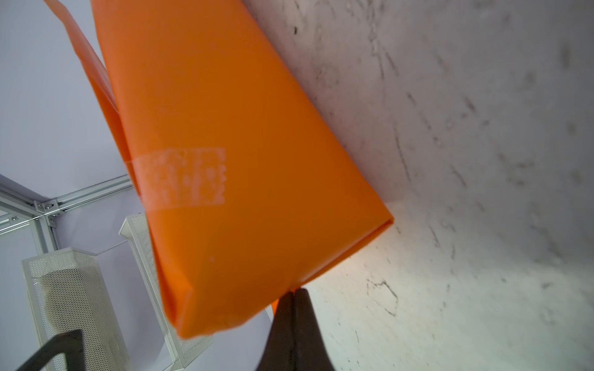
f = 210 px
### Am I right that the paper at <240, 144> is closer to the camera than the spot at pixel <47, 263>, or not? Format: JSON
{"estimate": true}

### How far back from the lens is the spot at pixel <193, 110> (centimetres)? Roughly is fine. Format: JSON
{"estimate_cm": 8}

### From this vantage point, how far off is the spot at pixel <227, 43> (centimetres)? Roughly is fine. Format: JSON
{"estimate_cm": 9}

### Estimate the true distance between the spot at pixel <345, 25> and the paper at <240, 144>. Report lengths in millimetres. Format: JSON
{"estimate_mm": 59}

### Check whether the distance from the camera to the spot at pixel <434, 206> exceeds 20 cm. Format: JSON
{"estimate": false}

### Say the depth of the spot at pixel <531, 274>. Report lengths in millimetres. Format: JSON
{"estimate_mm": 62}

